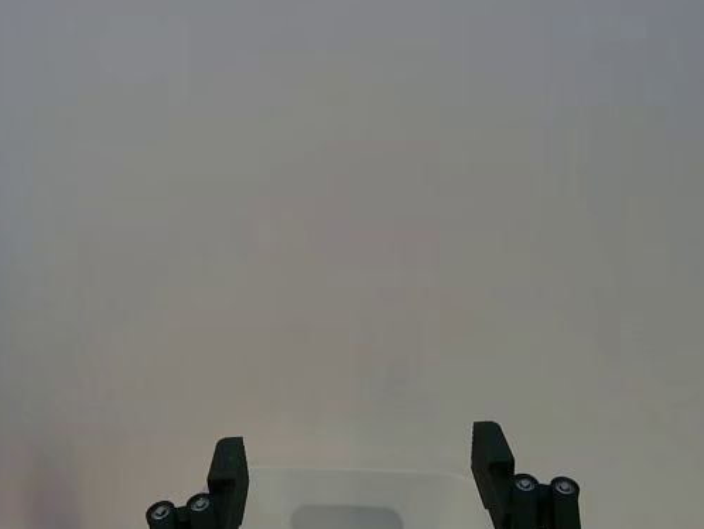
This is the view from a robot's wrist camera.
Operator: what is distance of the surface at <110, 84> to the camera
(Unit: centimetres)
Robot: Approx. 35.1 cm.
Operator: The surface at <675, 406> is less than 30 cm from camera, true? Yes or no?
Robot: No.
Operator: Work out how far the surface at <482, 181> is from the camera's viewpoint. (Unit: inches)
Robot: Approx. 14.2 in.
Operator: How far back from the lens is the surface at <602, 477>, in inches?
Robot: Approx. 17.1 in.
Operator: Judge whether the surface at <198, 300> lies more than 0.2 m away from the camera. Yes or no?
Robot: Yes.
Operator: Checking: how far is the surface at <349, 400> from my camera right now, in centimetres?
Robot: Approx. 42.0 cm.
